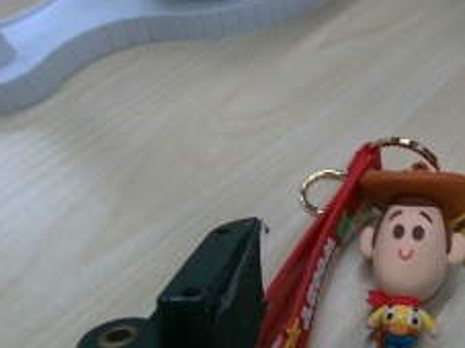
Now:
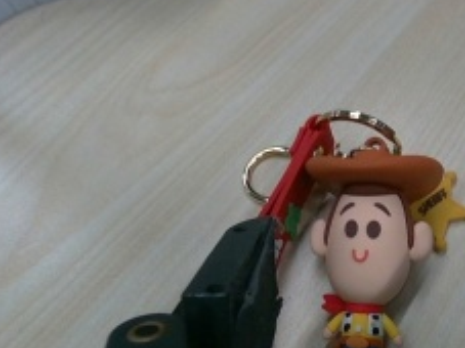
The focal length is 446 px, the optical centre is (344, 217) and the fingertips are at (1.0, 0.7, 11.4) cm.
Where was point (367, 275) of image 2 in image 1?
[410, 271]
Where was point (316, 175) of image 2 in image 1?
[369, 187]
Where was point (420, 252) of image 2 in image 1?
[456, 258]
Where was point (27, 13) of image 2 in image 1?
[123, 51]
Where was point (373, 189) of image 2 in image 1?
[418, 201]
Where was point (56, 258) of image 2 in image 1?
[132, 245]
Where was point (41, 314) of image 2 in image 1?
[116, 290]
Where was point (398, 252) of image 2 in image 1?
[438, 254]
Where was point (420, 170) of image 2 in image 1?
[459, 187]
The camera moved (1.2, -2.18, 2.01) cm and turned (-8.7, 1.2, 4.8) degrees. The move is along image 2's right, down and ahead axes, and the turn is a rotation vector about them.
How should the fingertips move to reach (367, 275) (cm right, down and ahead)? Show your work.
Match in image 1: (410, 271)
Lens distortion: small
Without the rotation = (410, 271) rotated by (8.7, -1.2, -4.8) degrees = (402, 198)
Parallax in y = 198 − 275 = -77 px
Pixels from centre = 198 − 217 = -19 px
Depth = (focal length × move down − pixels from centre × move ahead) / parallax = (446 × (-2.18) − (-19) × 2.01) / (-77) = (-972.28 − (-38.19)) / (-77) = -934.09 / (-77) = 12.1 cm
Right of the camera = (x − centre x) × depth / focal length = (367 − 344) × 12.1 / 446 = 0.6 cm
Down from the camera = (y − centre y) × depth / focal length = (275 − 217) × 12.1 / 446 = 1.6 cm
Offset = (right, down, depth) − fingertips = (0.6, 1.6, 12.1) − (1.0, 0.7, 11.4) = (-0.4, 0.9, 0.7) cm
Would the fingertips close on that exact spot? maybe
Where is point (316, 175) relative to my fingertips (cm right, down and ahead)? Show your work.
Match in image 1: (369, 187)
Lens distortion: small
Without the rotation = (369, 187) rotated by (8.7, -1.2, -4.8) degrees = (355, 116)
Parallax in y = 116 − 175 = -59 px
Pixels from centre = 116 − 217 = -101 px
Depth = (focal length × move down − pixels from centre × move ahead) / parallax = (446 × (-2.18) − (-101) × 2.01) / (-59) = (-972.28 − (-203.01)) / (-59) = -769.27 / (-59) = 13.0 cm
Right of the camera = (x − centre x) × depth / focal length = (316 − 344) × 13.0 / 446 = -0.8 cm
Down from the camera = (y − centre y) × depth / focal length = (175 − 217) × 13.0 / 446 = -1.2 cm
Offset = (right, down, depth) − fingertips = (-0.8, -1.2, 13.0) − (1.0, 0.7, 11.4) = (-1.8, -1.9, 1.6) cm
Would the fingertips close on that exact spot? no
